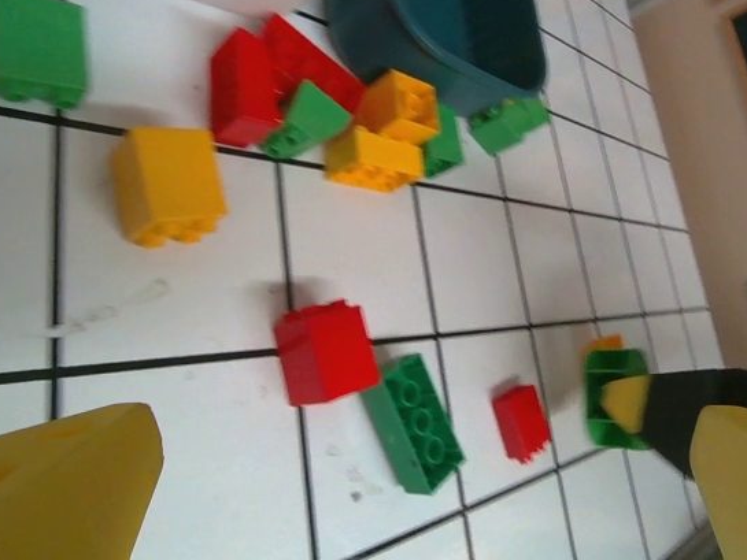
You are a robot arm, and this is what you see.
Q: Leave the leftmost of the two items and take the other. Which one gets taken, the green brick @ [34, 29] or the yellow brick @ [166, 177]?
A: The yellow brick
Q: With the gripper at the image centre, which of its sides is less likely to bump the green brick @ [34, 29], left or right?
A: Right
Q: Suppose a robot drags the yellow brick @ [166, 177] a little to the left. Relative to the image, is that away from the centre or toward the centre?
A: Away from the centre
